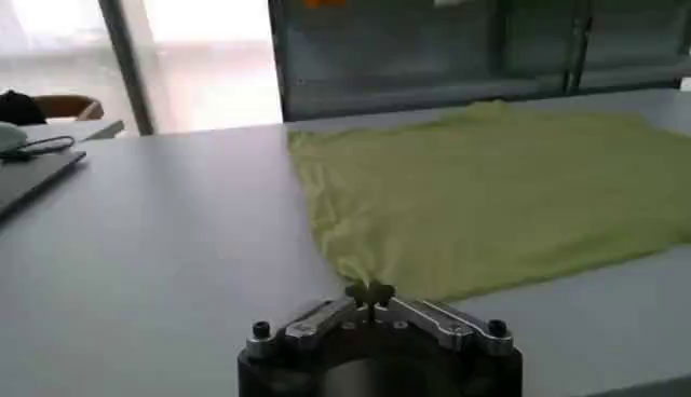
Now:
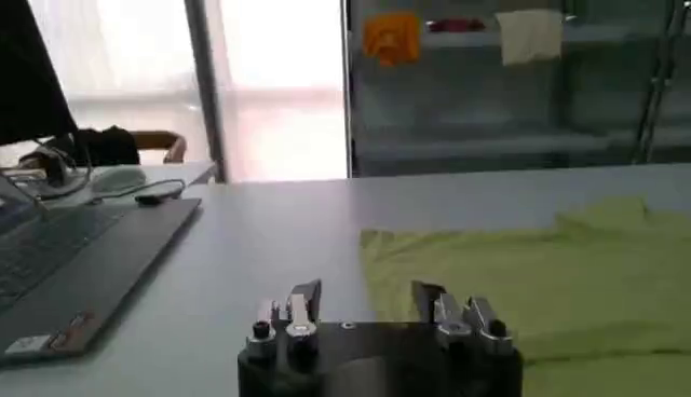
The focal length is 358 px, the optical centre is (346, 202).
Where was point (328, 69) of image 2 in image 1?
[257, 20]
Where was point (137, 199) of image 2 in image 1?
[1, 156]
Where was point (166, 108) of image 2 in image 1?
[75, 68]
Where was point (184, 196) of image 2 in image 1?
[71, 152]
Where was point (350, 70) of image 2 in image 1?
[278, 19]
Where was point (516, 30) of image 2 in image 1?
out of view
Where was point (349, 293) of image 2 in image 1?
[229, 233]
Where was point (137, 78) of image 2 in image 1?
[31, 31]
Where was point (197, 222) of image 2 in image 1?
[75, 177]
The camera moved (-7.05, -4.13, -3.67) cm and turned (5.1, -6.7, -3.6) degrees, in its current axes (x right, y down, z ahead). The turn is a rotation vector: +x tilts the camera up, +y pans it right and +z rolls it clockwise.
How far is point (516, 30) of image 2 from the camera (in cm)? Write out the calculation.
Match in image 1: out of view, so can't triangulate
Estimated depth ≈ 112.7 cm
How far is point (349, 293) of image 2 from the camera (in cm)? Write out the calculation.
Match in image 1: (229, 233)
Lens distortion: small
With the camera's turn undone = (229, 233) rotated by (-5.1, 6.7, 3.6) degrees = (270, 258)
Parallax in x = 270 − 349 = -79 px
Pixels from centre = 270 − 346 = -76 px
Depth = (focal length × move right − pixels from centre × move ahead) ÷ parallax = (358 × (-7.05) − (-76) × (-3.67)) ÷ (-79) = (-2523.9 − 278.92) ÷ (-79) = -2802.82 ÷ (-79) = 35.5 cm
